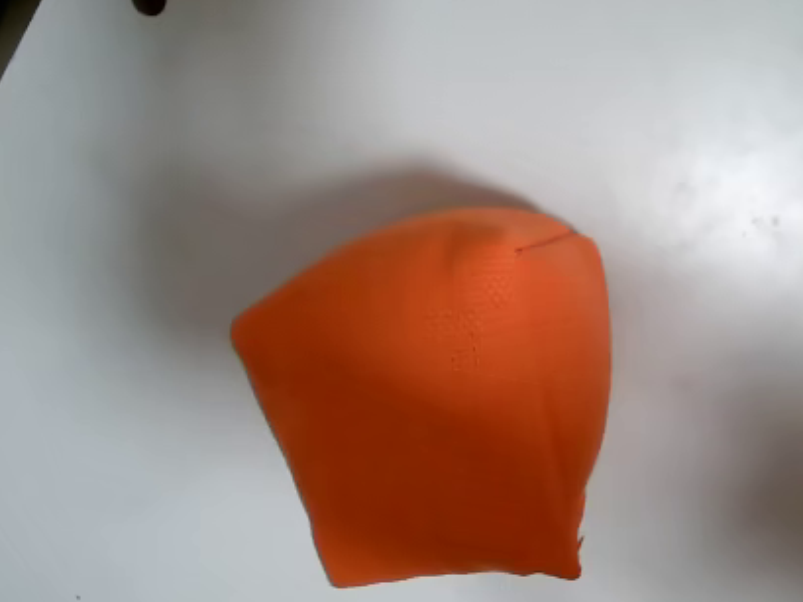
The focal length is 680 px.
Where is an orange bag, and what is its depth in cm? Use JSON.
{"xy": [436, 402], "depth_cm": 10.7}
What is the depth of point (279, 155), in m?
0.17
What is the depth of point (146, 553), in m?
0.23
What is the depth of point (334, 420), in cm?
11.4
